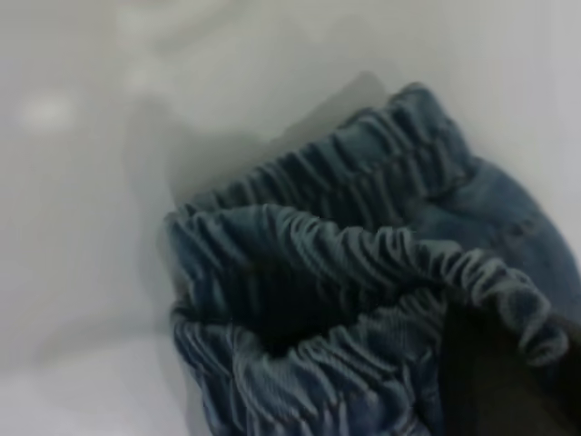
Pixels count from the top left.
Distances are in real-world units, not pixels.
Calculate the distance from pixel x=371, y=89 to pixel x=300, y=139. Tell me briefly. -> Straight-line distance, pixel x=371, y=89 to pixel x=300, y=139: 0.036 meters.
Calculate the distance from pixel x=48, y=264 to pixel x=78, y=54. Tell me briefly. -> Straight-line distance, pixel x=48, y=264 to pixel x=78, y=54: 0.062 meters.
Calculate the distance from pixel x=328, y=411 to pixel x=465, y=318. Tell me briefly. -> Straight-line distance, pixel x=328, y=411 to pixel x=465, y=318: 0.039 meters.
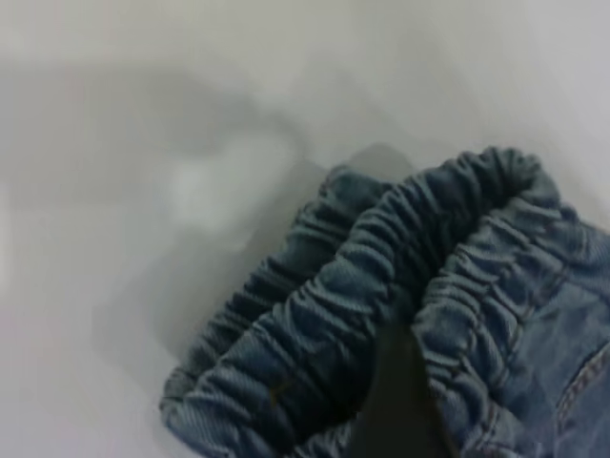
Calculate the distance from the ruched folds seen at x=381, y=268 to pixel x=225, y=378. Reply in plain English. -> Straight-line distance, the ruched folds seen at x=381, y=268 to pixel x=225, y=378: 0.051 meters.
Calculate the distance from pixel x=27, y=86 to pixel x=142, y=430. Tell me briefly. -> Straight-line distance, pixel x=27, y=86 to pixel x=142, y=430: 0.106 meters.
Calculate the distance from pixel x=192, y=212 to pixel x=54, y=260. Tell me briefly. -> Straight-line distance, pixel x=192, y=212 to pixel x=54, y=260: 0.042 meters.
